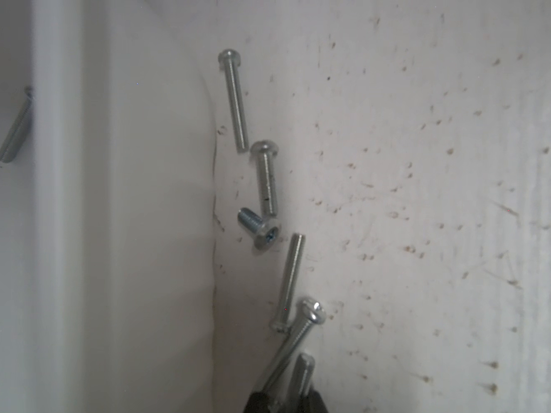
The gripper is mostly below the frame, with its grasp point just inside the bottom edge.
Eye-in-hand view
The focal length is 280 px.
How far do I need to slide sideways to line up with the short screw at (263, 149)? [cm] Answer in JSON. Use signs: + is right.
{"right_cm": -0.8}
Estimate the vertical offset, in the gripper frame, from the end-effector axis to the short screw at (263, 149). [cm] Answer in JSON. Count up as positive.
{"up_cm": 7.1}
